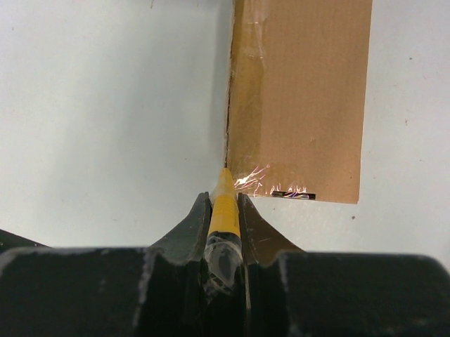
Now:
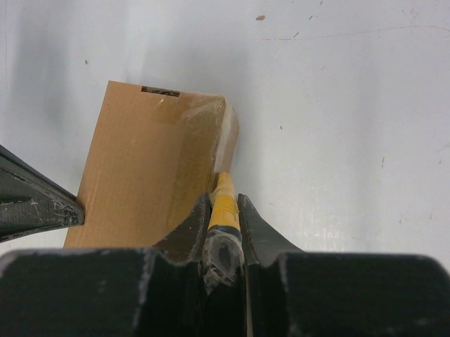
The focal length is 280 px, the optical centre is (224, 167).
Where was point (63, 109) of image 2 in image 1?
out of view
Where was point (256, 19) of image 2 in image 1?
out of view
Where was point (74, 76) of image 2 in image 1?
out of view
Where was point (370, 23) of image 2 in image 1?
out of view
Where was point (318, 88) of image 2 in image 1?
out of view
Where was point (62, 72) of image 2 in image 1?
out of view
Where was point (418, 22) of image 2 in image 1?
out of view
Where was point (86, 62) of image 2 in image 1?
out of view
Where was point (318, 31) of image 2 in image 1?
out of view
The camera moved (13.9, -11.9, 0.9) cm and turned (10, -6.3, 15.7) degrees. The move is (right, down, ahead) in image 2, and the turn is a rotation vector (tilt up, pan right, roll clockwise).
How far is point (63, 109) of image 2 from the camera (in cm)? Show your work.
In image 1: out of view, so can't triangulate
Depth ≈ 27.0 cm
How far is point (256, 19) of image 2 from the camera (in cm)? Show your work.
In image 1: out of view, so can't triangulate
Depth ≈ 24.6 cm
